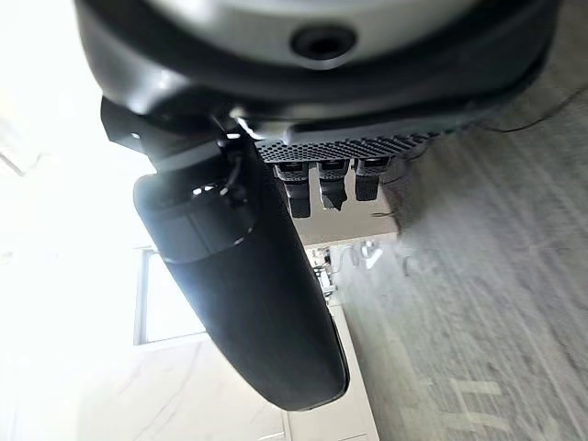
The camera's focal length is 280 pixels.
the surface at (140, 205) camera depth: 5.9 cm.
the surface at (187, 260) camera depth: 6.2 cm.
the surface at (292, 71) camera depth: 4.8 cm.
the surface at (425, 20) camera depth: 4.2 cm.
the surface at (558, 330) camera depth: 78.0 cm.
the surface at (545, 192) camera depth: 76.3 cm.
